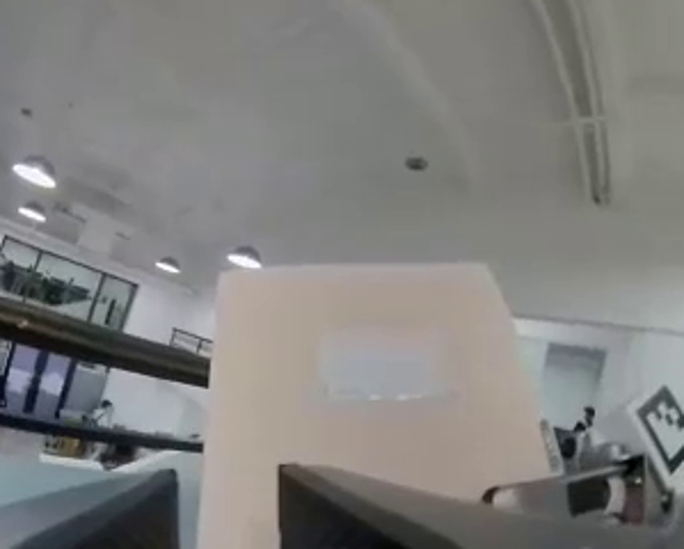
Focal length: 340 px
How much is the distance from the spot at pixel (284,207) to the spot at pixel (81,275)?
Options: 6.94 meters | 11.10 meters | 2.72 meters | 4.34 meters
4.34 meters
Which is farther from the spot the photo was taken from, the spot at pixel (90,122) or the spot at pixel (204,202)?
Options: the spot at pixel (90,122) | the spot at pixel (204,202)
the spot at pixel (204,202)
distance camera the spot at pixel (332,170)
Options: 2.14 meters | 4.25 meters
4.25 meters
